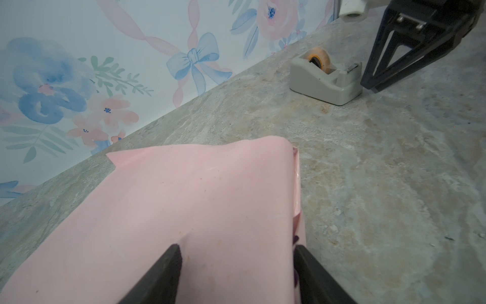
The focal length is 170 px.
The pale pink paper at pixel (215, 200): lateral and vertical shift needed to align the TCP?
left by 1.5 cm and up by 1.1 cm
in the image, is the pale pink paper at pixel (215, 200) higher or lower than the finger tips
higher
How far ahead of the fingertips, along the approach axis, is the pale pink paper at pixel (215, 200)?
about 3.0 cm
